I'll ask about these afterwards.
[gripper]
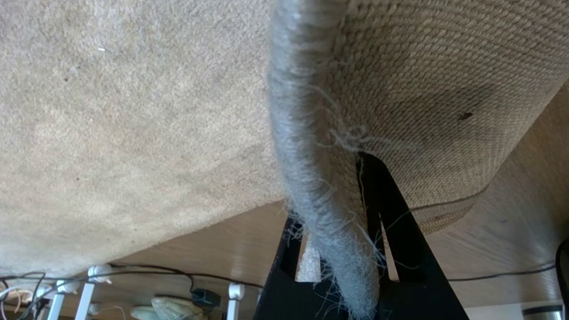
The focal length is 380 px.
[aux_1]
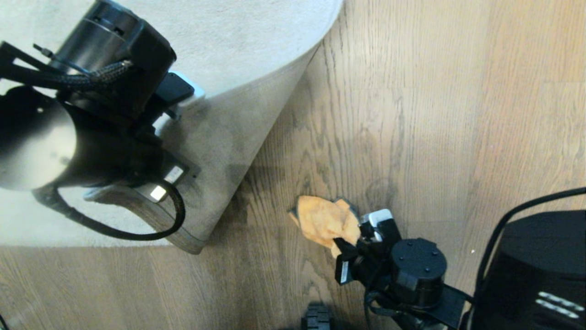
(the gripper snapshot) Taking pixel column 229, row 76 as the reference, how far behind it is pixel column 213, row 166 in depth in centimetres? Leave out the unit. 13.5
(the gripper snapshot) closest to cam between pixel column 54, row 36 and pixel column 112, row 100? pixel column 54, row 36
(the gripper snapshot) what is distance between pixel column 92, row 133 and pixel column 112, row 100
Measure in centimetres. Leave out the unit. 7.2
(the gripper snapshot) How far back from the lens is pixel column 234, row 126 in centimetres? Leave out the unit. 38.5
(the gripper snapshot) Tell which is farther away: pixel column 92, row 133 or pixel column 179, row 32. pixel column 92, row 133
